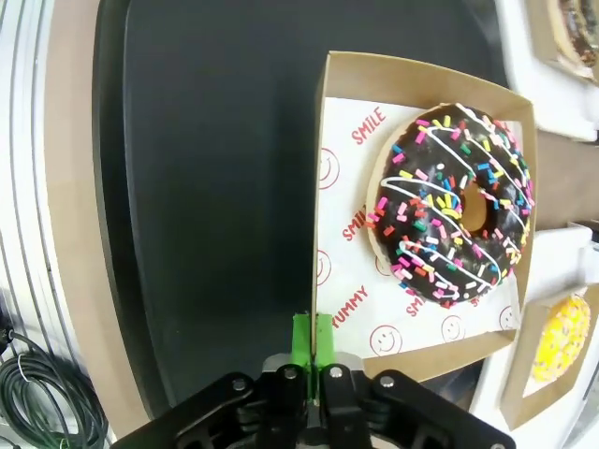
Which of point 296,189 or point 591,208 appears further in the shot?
point 591,208

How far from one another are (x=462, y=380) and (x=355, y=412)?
0.222 meters

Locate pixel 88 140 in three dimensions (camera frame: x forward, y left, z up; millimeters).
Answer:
(151, 113, 48)

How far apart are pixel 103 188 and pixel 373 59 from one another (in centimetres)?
13.9

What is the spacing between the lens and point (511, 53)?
0.578ft

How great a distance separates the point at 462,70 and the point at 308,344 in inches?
7.94

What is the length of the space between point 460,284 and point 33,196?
1.178 ft

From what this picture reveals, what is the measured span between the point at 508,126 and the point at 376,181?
0.090m

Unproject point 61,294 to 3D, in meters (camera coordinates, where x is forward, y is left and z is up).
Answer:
(0.290, 0.252, -0.066)

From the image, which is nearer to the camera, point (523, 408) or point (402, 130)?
point (402, 130)

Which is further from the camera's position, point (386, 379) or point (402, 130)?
point (402, 130)

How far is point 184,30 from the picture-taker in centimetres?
15.3

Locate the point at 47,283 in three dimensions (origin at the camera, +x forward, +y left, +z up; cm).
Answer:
(28.2, 26.6, -5.5)

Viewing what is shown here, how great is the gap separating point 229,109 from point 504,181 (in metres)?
0.138

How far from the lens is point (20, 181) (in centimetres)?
25.3

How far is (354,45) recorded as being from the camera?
17.6 cm

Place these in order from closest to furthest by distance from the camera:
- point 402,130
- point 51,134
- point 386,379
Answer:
1. point 386,379
2. point 402,130
3. point 51,134

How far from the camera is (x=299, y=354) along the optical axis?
11.5 centimetres

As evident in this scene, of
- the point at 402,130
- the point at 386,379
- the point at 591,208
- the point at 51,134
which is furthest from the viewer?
the point at 591,208

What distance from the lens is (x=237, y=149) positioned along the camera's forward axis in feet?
0.571

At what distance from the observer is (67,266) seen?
0.527ft

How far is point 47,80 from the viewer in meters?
0.137

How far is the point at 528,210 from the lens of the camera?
0.128 metres
